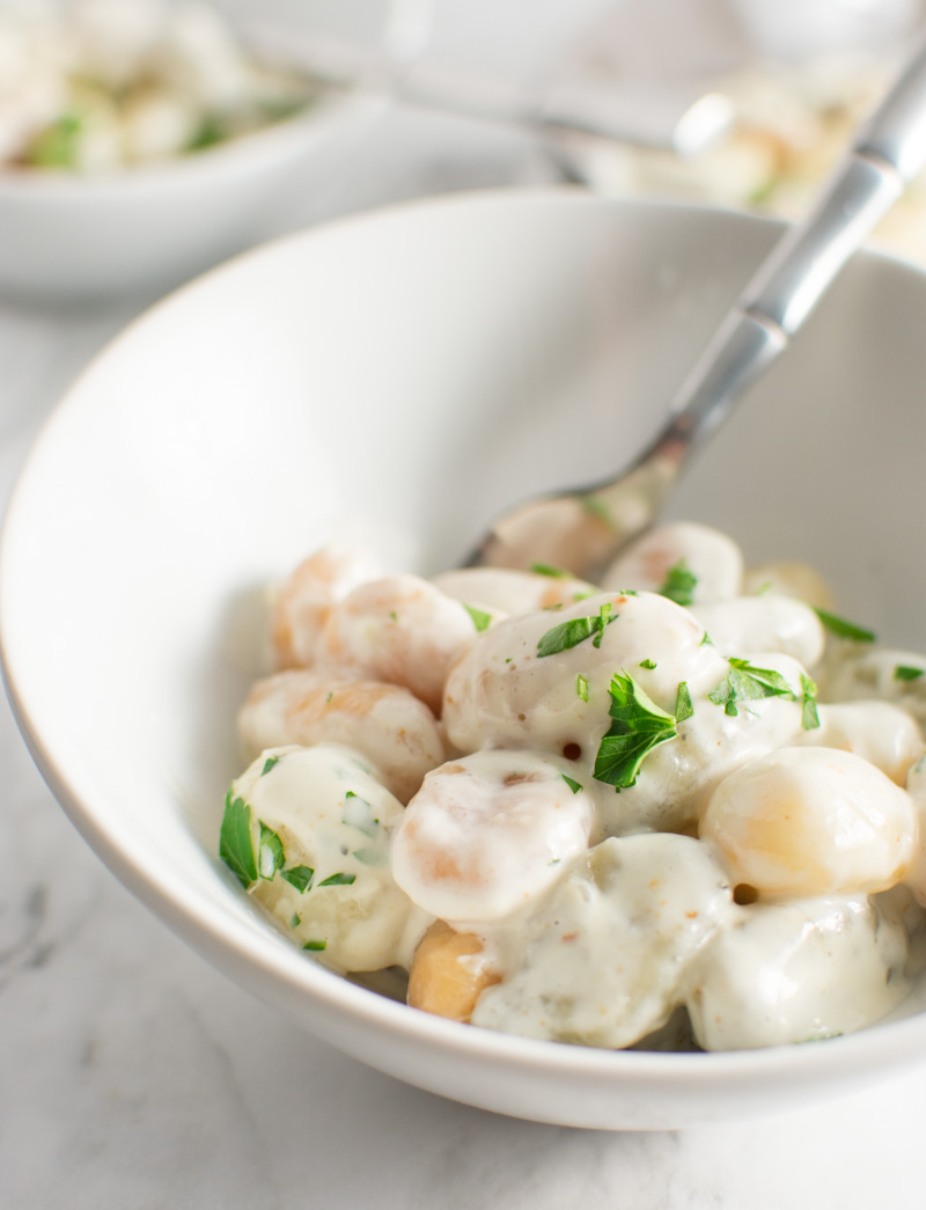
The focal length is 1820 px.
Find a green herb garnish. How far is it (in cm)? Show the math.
Pixel: (630, 732)
Edge pixels: (617, 787), (641, 689)
Span in the image = sqrt((641 - 617)**2 + (787 - 689)**2) = 101 px
Physical span ~ 1.4 cm
Depth = focal length * physical span / span in the image = 1820 * 1.4 / 101 = 25.2 cm
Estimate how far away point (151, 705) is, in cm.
28.2
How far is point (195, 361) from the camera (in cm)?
31.5
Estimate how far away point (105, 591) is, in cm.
28.2
